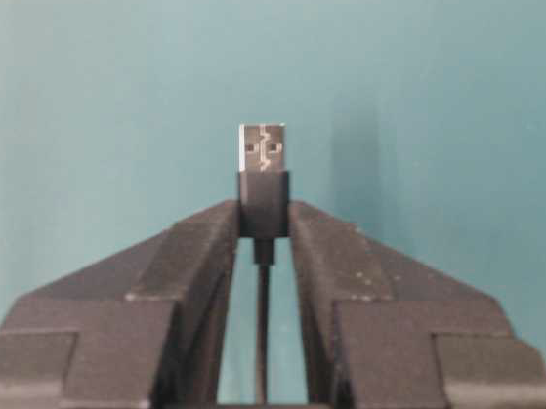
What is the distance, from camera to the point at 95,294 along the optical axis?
8.6 centimetres

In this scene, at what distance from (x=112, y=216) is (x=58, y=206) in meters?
0.018

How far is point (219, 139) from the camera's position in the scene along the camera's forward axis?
0.210 meters

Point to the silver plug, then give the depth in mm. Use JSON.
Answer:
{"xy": [263, 148], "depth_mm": 165}

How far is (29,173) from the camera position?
0.207m

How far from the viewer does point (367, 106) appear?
21.4cm

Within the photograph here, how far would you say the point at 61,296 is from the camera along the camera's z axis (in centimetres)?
8.5

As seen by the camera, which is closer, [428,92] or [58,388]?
[58,388]

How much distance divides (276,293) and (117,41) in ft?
0.329

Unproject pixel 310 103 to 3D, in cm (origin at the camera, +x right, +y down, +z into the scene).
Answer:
(1.2, -3.4, 21.4)

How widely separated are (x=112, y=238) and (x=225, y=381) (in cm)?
5.8

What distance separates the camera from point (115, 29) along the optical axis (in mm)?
216

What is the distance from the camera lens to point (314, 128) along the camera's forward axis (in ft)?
0.696

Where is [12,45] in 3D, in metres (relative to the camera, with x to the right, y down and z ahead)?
(-0.088, -0.054, 0.215)

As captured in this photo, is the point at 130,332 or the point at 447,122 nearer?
the point at 130,332

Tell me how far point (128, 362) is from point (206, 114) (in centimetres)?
14.8

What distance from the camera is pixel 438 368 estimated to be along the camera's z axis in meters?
0.073
